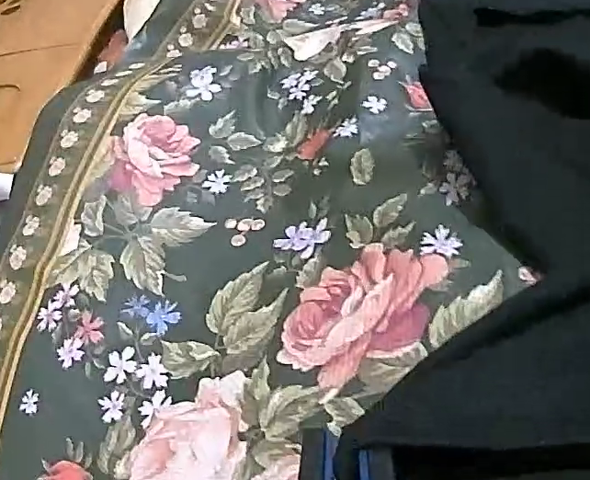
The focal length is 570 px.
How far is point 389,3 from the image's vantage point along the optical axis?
0.416m

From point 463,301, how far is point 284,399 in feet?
0.216

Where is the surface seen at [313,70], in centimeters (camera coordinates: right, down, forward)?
(1.0, -10.1, 32.6)

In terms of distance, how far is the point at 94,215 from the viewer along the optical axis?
0.887 feet

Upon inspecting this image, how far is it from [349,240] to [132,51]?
0.869 feet

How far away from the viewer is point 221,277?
248 mm

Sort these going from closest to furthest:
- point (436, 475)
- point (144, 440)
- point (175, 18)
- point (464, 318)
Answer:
point (436, 475) < point (464, 318) < point (144, 440) < point (175, 18)

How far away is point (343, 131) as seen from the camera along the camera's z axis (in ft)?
0.865

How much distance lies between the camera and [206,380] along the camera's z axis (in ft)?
0.673

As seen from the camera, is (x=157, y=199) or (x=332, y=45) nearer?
(x=157, y=199)

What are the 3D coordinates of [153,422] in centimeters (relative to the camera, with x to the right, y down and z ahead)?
(-5.4, 6.7, 20.0)

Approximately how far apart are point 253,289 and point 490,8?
7.79 inches

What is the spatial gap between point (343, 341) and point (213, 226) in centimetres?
10.9

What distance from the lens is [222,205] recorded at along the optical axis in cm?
27.8

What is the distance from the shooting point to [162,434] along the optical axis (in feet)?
0.637

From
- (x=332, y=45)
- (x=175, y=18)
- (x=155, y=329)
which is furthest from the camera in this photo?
(x=175, y=18)

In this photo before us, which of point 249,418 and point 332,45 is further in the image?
point 332,45

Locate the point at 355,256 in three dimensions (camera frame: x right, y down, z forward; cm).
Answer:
(2.3, 0.6, 21.5)

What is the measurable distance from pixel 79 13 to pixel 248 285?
0.427 meters

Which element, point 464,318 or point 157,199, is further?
point 157,199

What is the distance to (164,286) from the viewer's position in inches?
9.79

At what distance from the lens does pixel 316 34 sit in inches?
14.19

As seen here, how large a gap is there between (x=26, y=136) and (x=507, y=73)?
0.349 metres
